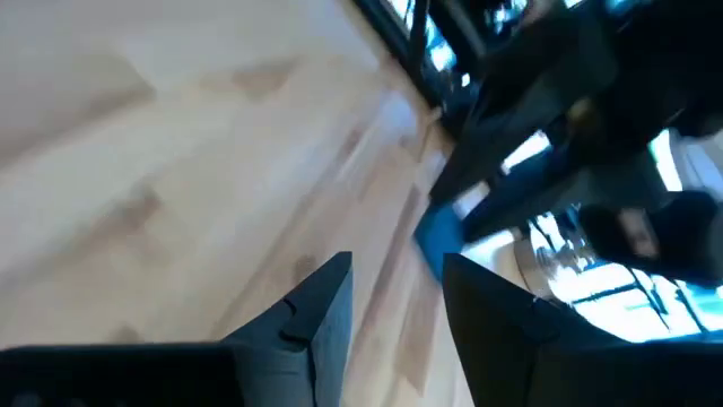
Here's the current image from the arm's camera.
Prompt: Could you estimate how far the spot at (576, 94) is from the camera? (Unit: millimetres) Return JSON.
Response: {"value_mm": 145}

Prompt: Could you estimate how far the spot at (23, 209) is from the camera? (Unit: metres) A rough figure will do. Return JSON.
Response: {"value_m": 0.16}

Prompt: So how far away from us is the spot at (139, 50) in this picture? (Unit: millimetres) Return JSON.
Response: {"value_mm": 245}

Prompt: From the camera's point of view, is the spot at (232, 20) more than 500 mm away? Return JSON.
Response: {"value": false}

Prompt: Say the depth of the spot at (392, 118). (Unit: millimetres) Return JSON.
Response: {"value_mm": 497}

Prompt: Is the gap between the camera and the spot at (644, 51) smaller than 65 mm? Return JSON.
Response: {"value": false}

